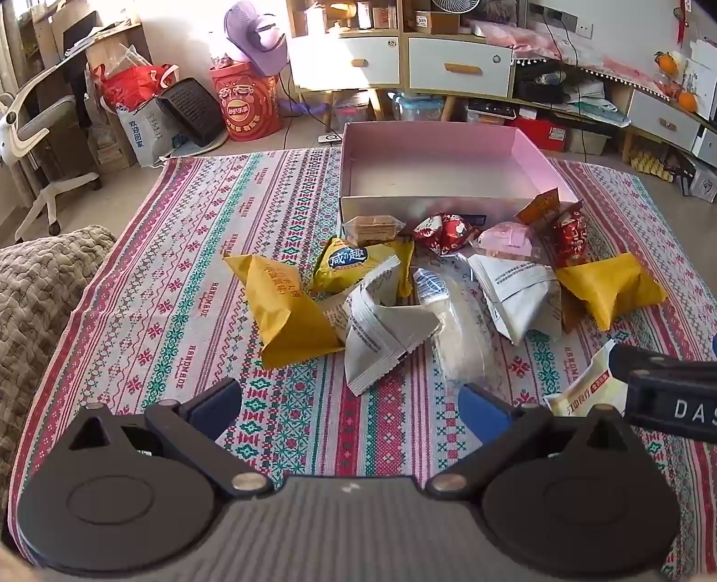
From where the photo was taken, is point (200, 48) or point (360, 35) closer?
point (360, 35)

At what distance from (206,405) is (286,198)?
1.064ft

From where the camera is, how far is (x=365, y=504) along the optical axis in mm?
52

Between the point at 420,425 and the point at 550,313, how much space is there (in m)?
0.127

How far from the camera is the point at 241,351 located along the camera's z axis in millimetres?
255

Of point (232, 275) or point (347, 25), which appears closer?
point (232, 275)

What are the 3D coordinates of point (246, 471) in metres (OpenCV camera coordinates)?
(-0.023, 0.037, 0.061)

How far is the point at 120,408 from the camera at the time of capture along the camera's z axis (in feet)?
0.713

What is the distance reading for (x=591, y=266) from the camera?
0.794 feet

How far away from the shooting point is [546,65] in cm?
84.7

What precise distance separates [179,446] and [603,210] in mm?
493

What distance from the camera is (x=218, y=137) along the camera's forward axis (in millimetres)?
1277

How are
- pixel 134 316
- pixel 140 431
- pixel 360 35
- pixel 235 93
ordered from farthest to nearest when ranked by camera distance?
pixel 235 93 → pixel 360 35 → pixel 134 316 → pixel 140 431

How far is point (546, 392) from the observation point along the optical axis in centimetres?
21.1

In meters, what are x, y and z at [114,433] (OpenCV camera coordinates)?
(-0.062, 0.036, 0.064)

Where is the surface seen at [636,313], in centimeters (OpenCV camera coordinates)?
(27.2, 1.8, 24.8)

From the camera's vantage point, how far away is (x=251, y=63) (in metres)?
1.014

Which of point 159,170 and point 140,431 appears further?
point 159,170

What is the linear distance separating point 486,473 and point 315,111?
1.339 m

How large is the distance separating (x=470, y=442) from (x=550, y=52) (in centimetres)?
127.2

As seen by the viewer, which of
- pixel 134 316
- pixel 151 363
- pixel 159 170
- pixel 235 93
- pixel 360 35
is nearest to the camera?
pixel 151 363

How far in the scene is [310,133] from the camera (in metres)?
1.215

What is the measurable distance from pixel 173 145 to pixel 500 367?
1582mm
